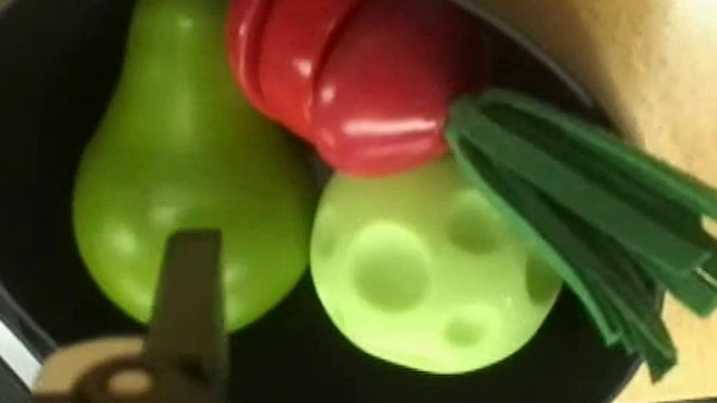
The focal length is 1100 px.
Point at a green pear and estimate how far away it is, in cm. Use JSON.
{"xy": [184, 154], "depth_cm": 26.2}
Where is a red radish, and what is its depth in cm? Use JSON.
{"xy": [360, 65], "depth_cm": 22.3}
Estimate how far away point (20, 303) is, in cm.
27.6
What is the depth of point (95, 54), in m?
0.27
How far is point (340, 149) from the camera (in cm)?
23.5
